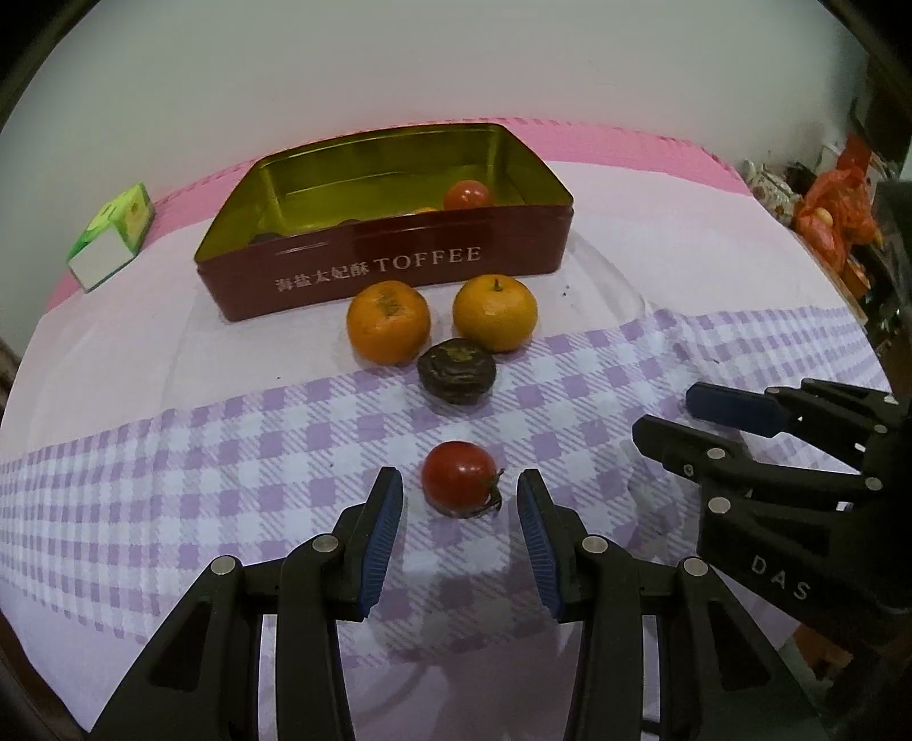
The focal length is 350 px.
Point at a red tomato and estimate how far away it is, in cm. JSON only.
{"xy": [459, 476], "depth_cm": 12.7}
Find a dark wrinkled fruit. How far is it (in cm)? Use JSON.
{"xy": [456, 372], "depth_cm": 14.8}
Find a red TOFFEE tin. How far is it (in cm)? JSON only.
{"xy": [394, 268], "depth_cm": 19.4}
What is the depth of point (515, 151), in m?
0.250
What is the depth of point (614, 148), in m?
0.372
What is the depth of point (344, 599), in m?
0.062
